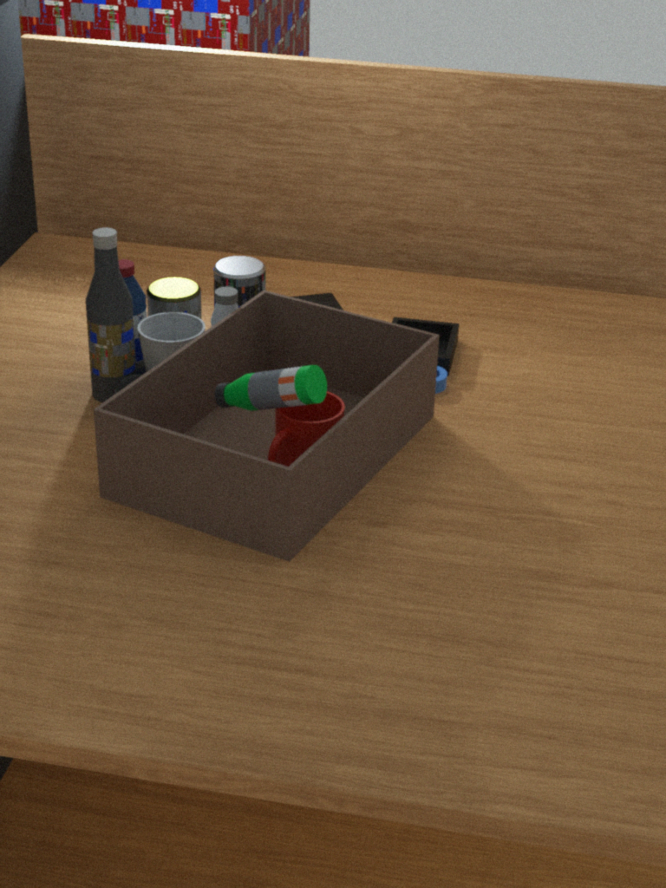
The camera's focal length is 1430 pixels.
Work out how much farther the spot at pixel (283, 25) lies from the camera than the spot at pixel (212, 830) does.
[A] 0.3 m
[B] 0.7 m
B
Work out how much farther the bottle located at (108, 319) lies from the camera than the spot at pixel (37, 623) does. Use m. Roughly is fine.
0.3 m
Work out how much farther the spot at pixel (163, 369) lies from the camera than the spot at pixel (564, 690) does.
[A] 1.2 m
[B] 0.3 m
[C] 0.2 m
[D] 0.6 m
B
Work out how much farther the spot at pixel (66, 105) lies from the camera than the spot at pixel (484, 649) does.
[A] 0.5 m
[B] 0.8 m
B
